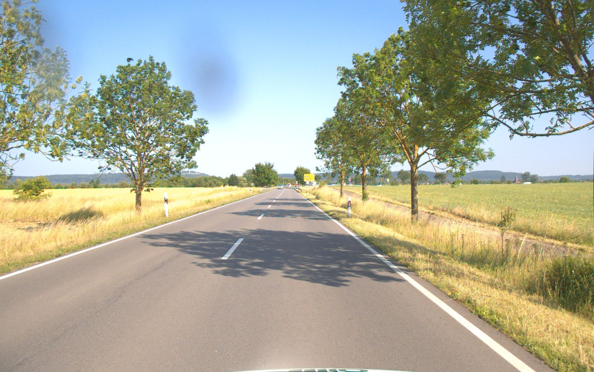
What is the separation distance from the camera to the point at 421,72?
8624 millimetres

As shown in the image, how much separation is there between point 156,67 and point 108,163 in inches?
228

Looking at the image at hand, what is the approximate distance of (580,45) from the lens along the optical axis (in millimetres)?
8754

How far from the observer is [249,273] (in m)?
8.65

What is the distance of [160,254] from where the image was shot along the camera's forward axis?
36.3ft

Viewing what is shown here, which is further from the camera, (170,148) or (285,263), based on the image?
(170,148)

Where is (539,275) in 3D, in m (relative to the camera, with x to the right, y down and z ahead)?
(4.35, 1.62, 9.17)

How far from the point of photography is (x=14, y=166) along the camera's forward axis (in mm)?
11753

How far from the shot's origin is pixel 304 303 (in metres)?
6.52

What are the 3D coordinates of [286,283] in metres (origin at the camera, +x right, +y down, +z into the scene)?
(-0.23, 1.51, 7.85)

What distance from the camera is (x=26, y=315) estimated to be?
579 centimetres

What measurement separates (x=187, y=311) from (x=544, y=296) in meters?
6.00

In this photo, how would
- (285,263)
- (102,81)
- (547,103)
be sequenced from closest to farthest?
(547,103) → (285,263) → (102,81)

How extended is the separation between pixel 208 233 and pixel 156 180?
34.9 ft

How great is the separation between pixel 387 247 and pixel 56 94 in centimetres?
949

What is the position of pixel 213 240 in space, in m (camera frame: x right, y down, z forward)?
(-2.47, 1.51, 13.86)

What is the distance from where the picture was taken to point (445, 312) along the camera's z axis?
601 cm

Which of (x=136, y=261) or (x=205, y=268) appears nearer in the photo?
(x=205, y=268)

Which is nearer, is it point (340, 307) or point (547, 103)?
point (340, 307)

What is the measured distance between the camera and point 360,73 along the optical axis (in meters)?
20.3

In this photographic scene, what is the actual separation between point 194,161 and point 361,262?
1906 centimetres

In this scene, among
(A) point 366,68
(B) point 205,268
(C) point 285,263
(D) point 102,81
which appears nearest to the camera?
(B) point 205,268

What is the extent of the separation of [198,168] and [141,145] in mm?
3214
